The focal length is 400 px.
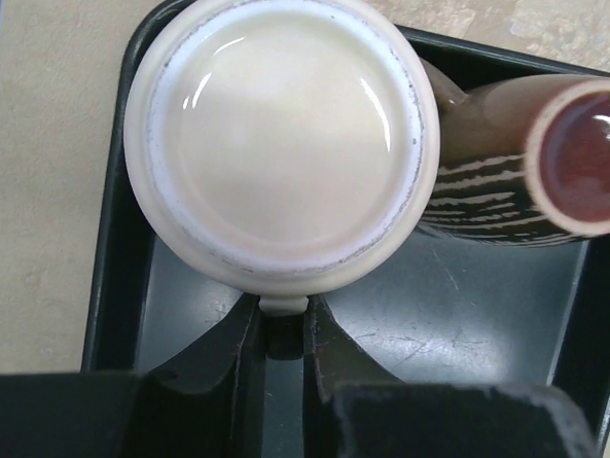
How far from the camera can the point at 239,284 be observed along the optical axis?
102 millimetres

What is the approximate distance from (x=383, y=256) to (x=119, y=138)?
0.113 m

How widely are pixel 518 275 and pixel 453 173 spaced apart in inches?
3.76

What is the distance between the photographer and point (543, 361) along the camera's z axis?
0.665 feet

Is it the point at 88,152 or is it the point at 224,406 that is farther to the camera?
the point at 88,152

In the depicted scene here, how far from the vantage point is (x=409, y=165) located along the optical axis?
0.102 metres

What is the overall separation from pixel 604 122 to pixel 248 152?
0.093 m

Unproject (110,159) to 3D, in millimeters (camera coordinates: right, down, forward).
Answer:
(-76, -27, 157)

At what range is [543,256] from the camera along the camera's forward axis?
19.7 cm

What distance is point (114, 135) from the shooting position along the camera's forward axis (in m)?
0.156

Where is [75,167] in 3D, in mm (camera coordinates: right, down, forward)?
(-104, -28, 182)

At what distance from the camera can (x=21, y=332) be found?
190 mm

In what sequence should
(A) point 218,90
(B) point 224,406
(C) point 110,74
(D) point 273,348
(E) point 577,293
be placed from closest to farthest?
1. (B) point 224,406
2. (A) point 218,90
3. (D) point 273,348
4. (C) point 110,74
5. (E) point 577,293

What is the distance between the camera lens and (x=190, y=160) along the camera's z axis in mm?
97

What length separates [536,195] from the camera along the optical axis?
106 millimetres

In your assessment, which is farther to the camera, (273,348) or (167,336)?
(167,336)

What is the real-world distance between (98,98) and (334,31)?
0.129m

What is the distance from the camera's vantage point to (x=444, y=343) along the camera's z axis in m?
0.200

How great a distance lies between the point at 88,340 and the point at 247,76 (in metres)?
0.132

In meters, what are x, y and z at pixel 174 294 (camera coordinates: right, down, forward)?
(-0.062, 0.031, 0.190)

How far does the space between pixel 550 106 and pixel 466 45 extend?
0.071 m

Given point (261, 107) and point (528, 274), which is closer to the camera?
point (261, 107)

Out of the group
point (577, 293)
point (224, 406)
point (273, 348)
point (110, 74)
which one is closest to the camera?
point (224, 406)
